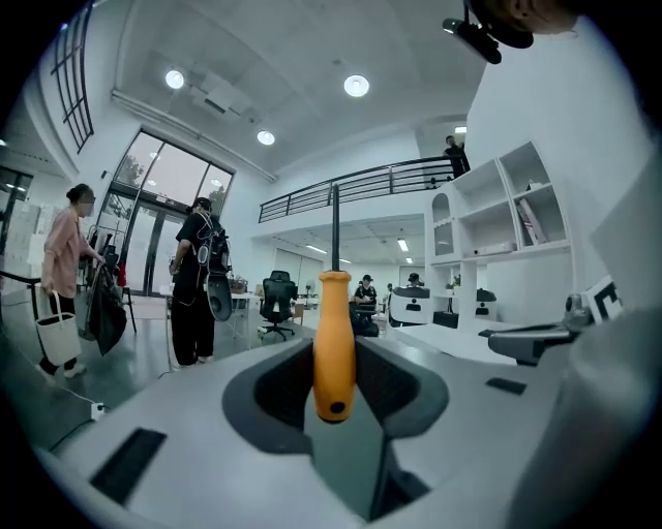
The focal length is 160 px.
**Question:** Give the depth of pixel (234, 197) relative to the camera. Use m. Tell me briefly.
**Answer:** 4.35 meters, roughly.

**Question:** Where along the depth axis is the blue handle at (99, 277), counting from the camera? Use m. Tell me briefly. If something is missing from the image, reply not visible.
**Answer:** not visible

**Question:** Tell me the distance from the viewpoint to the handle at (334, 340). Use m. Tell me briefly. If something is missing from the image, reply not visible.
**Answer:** About 0.09 meters from the camera.

